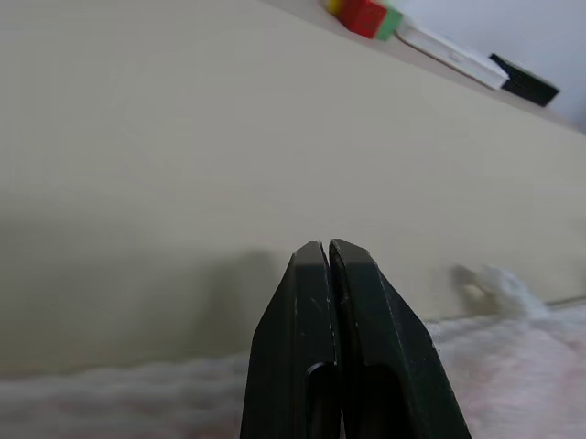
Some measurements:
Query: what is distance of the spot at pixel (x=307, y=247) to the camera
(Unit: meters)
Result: The spot at pixel (x=307, y=247) lies at roughly 0.097 m from the camera.
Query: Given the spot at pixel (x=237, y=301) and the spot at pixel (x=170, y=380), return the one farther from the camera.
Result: Of the spot at pixel (x=237, y=301) and the spot at pixel (x=170, y=380), the one farther from the camera is the spot at pixel (x=237, y=301).
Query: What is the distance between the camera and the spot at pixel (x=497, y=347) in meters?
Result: The spot at pixel (x=497, y=347) sits 0.115 m from the camera.
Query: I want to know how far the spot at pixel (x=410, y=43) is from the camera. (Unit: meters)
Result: The depth of the spot at pixel (x=410, y=43) is 0.560 m.
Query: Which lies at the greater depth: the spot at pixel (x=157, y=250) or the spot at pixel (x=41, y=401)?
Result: In this photo, of the spot at pixel (x=157, y=250) and the spot at pixel (x=41, y=401), the more distant one is the spot at pixel (x=157, y=250).
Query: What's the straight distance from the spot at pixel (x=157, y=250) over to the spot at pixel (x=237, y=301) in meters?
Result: A string stretched from the spot at pixel (x=157, y=250) to the spot at pixel (x=237, y=301) would measure 0.027 m.
